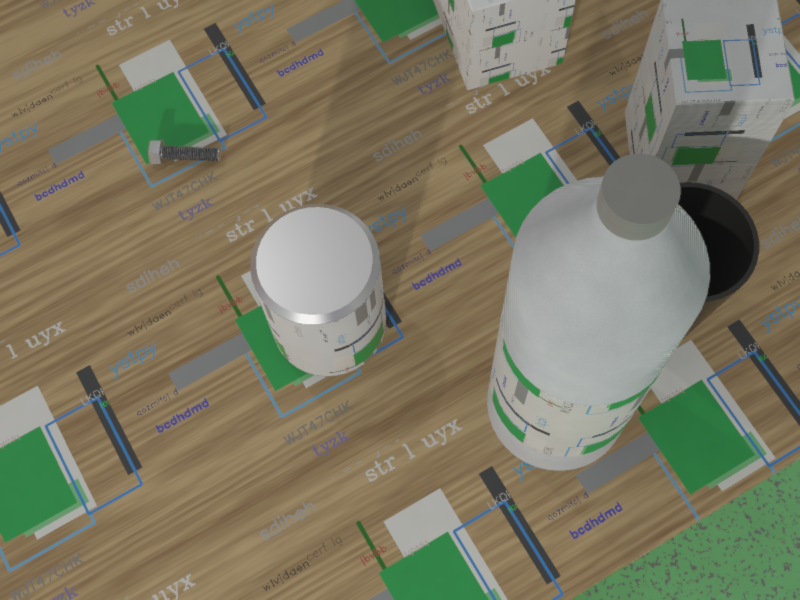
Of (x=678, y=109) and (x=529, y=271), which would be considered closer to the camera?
(x=529, y=271)

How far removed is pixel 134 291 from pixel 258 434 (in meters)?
0.131

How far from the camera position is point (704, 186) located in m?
0.658

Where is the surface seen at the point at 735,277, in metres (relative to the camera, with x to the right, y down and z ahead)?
(0.193, -0.013, 0.666)

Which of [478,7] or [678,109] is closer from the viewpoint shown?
[678,109]

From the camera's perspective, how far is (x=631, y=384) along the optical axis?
548mm

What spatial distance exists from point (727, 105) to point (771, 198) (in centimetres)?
14.8

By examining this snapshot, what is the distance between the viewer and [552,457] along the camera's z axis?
27.08 inches

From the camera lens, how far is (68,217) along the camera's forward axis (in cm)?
78.7

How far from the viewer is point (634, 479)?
2.351ft

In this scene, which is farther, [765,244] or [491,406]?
[765,244]

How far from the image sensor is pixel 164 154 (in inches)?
31.12

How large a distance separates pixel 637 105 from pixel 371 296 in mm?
238

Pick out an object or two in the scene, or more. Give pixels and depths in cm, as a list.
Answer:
- box (711,89): 65.4 cm
- bottle (593,311): 48.6 cm

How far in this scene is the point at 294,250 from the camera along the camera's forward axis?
2.151 ft

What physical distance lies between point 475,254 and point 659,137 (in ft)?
0.478

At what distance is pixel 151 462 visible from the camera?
72.7 centimetres

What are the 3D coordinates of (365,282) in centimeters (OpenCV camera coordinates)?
(-1.9, -1.0, 64.8)
